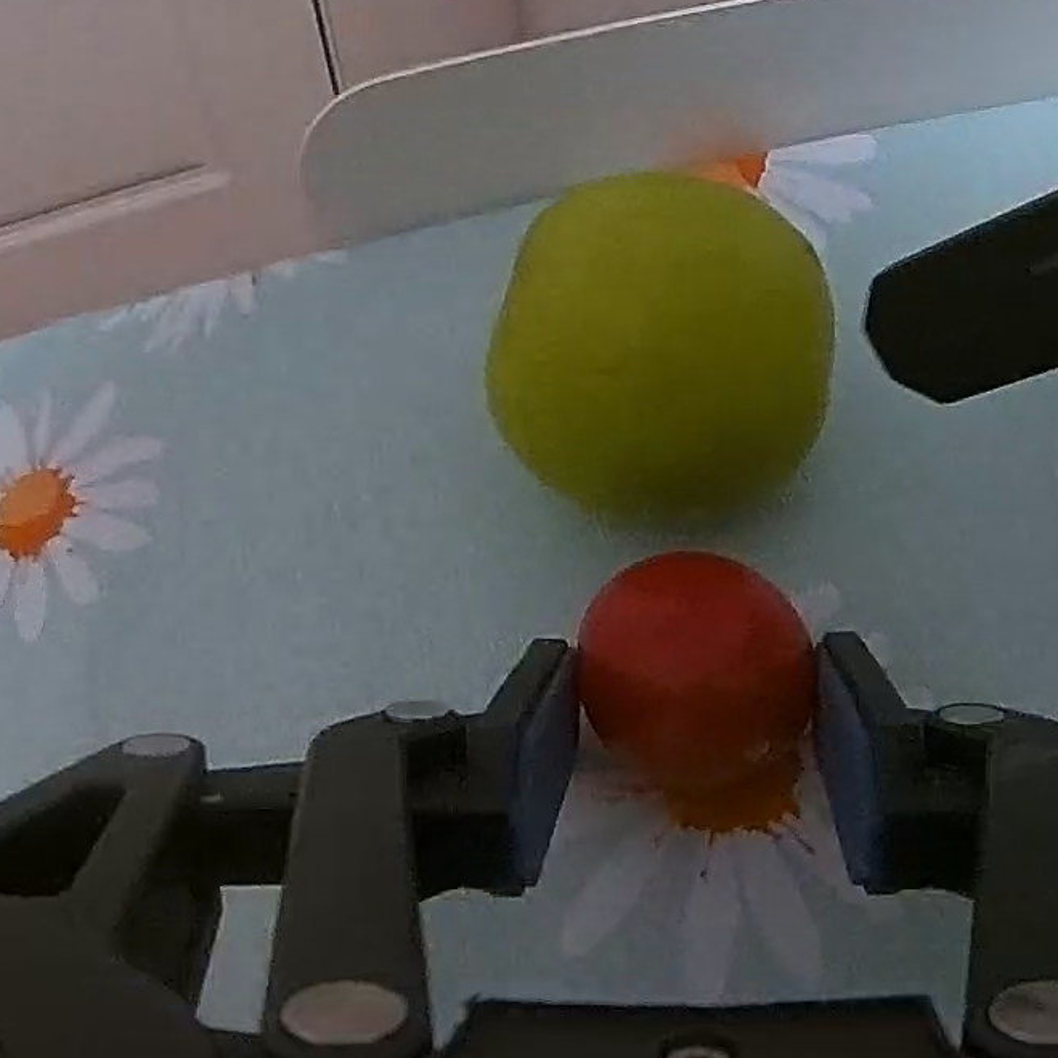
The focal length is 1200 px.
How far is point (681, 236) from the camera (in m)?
0.166
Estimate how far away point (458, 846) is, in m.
0.103
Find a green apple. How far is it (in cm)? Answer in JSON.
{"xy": [655, 374], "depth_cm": 16.2}
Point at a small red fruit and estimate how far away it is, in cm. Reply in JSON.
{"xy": [692, 657], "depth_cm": 14.2}
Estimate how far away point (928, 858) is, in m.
0.103
